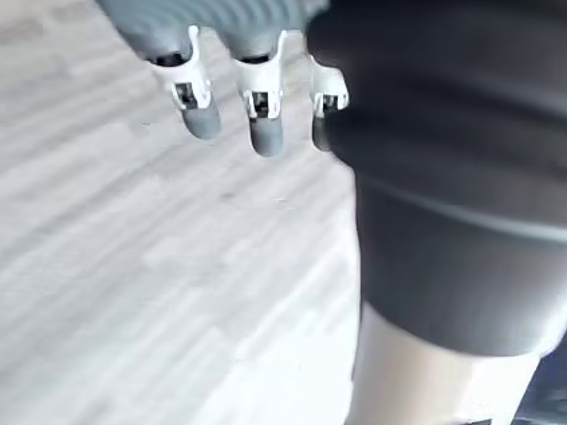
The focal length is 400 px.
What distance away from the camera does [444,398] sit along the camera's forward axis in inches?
3.38

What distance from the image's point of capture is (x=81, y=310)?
2.279 ft

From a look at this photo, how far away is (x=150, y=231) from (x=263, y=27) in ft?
2.40

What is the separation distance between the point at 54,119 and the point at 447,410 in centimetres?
69.0

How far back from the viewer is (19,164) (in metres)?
0.60

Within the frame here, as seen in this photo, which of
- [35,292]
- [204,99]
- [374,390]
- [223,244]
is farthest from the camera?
[223,244]

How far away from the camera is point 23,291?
62.4 cm

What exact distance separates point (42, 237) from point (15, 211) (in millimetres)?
55

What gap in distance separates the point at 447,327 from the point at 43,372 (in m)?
0.75

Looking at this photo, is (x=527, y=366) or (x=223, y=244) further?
(x=223, y=244)

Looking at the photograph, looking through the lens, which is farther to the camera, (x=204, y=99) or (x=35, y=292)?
(x=35, y=292)

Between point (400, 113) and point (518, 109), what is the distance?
0.01 m

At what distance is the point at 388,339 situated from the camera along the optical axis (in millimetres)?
86

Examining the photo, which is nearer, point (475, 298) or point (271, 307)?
point (475, 298)

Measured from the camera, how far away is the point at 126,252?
74.8 cm

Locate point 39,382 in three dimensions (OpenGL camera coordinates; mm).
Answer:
(-371, -260, -657)

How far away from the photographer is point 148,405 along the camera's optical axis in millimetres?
822

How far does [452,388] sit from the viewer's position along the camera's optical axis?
84 mm

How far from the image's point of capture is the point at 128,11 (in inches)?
3.86

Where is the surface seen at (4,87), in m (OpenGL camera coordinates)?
(-0.381, 0.172, -0.580)

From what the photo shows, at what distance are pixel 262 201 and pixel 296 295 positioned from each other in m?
0.33

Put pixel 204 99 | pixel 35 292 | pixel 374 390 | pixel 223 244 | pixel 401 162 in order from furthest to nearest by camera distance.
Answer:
1. pixel 223 244
2. pixel 35 292
3. pixel 204 99
4. pixel 374 390
5. pixel 401 162

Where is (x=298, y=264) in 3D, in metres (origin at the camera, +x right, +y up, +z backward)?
(0.044, -0.151, -1.171)
